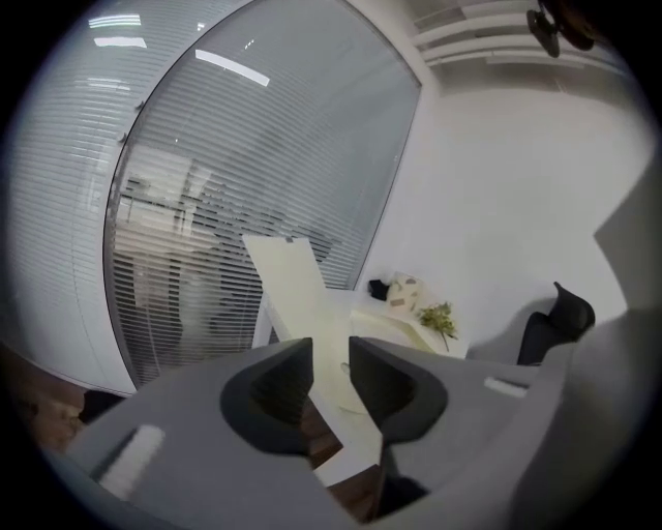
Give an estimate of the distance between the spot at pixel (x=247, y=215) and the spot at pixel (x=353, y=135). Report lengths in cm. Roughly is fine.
58cm

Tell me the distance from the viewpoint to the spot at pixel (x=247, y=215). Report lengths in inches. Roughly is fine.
19in

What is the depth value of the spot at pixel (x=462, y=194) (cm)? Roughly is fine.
70cm

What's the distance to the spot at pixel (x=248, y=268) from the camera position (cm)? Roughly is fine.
53cm

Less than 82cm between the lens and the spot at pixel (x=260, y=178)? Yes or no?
yes

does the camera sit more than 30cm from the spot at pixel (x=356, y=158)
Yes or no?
yes

